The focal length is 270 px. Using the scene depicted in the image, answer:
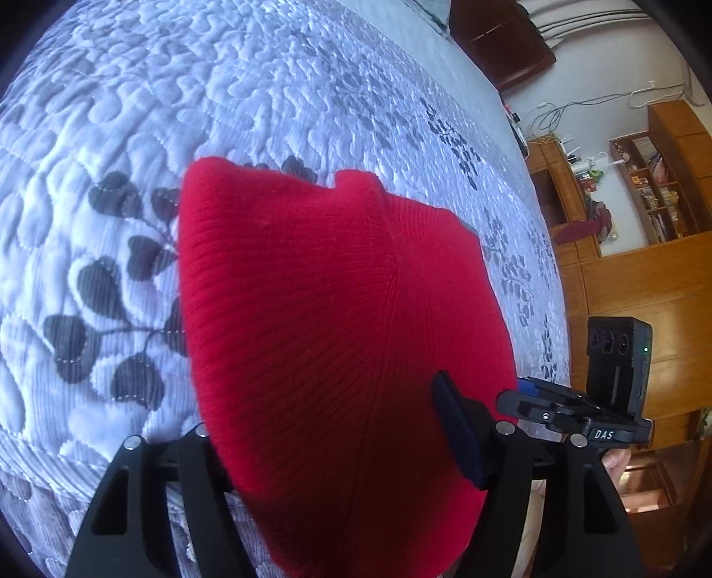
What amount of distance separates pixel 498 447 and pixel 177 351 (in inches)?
4.41

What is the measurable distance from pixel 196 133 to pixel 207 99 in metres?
0.03

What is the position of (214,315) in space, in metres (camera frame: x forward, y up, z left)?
(0.066, -0.003, 0.037)

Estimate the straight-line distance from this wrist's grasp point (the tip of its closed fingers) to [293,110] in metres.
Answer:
0.17

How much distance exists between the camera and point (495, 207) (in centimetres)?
44.0

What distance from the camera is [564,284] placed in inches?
57.87

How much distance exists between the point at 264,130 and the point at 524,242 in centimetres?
54.1

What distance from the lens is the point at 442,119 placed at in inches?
15.04

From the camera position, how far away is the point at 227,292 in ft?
0.23

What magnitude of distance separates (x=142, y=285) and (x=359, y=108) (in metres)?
0.24

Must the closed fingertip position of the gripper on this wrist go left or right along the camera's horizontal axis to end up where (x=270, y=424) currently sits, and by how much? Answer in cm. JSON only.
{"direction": "left", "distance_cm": 2.3}

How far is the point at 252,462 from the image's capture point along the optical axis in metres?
0.06

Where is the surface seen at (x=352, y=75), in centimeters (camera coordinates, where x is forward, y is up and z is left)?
(22.1, 24.8, 0.3)

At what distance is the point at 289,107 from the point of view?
14.9 centimetres

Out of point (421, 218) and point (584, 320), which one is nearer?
point (421, 218)

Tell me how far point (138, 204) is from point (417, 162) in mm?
275

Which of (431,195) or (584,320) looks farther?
(584,320)

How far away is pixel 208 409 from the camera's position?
0.06 m

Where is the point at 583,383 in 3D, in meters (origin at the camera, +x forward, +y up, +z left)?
(1.256, -0.529, -1.482)

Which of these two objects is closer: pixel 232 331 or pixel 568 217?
pixel 232 331

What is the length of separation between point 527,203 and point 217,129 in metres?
0.80

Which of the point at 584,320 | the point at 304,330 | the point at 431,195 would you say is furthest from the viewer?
the point at 584,320

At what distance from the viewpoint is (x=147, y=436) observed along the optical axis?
64 millimetres

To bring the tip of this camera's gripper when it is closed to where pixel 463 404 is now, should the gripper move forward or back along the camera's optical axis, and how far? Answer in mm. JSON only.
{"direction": "back", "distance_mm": 36}

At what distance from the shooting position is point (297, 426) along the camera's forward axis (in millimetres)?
73

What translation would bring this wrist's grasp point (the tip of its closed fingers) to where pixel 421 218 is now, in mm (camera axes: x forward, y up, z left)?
(56, 96, -48)

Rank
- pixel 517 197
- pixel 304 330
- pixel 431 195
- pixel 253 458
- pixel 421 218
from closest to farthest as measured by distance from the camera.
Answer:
pixel 253 458 < pixel 304 330 < pixel 421 218 < pixel 431 195 < pixel 517 197
